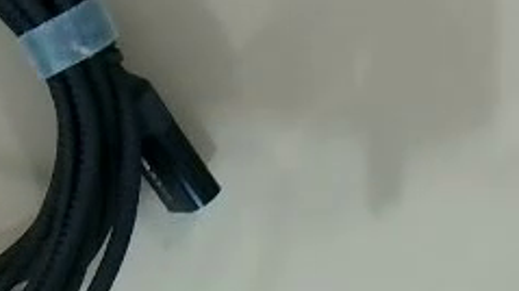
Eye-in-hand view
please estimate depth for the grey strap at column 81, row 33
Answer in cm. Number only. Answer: 15.7
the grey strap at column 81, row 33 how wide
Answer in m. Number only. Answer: 0.011
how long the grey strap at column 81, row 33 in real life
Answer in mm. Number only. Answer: 18
